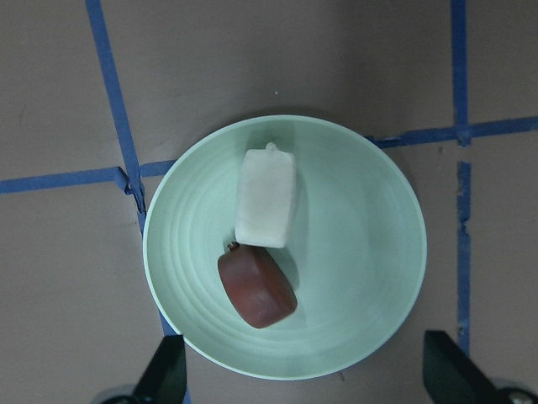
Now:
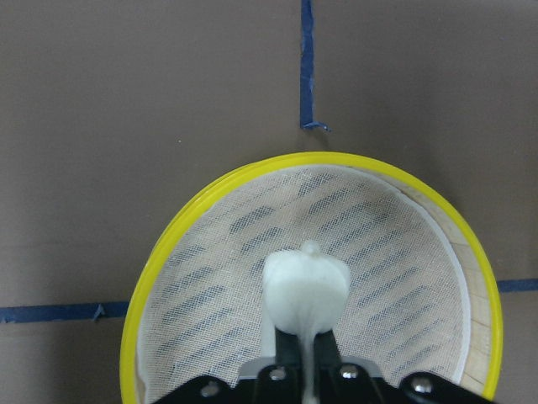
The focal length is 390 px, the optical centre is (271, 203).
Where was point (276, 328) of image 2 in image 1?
on the gripper
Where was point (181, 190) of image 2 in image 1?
out of view
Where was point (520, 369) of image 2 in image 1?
out of view
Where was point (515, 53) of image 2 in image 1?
out of view
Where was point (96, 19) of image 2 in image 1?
out of view
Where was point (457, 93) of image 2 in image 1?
out of view
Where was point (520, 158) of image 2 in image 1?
out of view
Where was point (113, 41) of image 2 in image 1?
out of view
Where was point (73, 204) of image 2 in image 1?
out of view
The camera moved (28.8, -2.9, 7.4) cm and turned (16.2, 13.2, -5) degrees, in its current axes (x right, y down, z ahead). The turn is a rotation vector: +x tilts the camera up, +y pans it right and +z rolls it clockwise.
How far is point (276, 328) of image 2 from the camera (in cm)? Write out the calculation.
Same point in image 1: it moves with the camera, so can't triangulate
Depth ~ 14.8 cm
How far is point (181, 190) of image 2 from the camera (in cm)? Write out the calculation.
Same point in image 1: out of view, so can't triangulate
Depth ~ 26.0 cm
